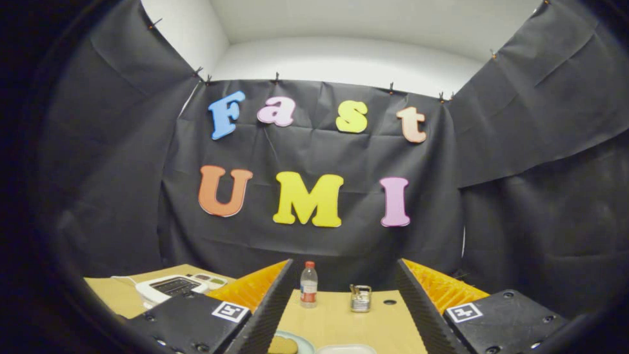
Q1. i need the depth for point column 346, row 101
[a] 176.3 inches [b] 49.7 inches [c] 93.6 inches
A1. [b]

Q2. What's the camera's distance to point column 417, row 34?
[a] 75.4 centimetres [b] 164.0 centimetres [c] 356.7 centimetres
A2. [b]

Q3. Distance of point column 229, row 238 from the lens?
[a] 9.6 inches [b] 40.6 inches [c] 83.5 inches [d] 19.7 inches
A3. [b]

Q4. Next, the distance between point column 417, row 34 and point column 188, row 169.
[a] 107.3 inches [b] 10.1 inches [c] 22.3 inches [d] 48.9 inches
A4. [a]

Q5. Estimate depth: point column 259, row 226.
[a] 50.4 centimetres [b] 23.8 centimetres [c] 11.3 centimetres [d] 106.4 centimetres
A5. [d]

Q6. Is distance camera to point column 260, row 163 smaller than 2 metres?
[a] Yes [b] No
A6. [a]

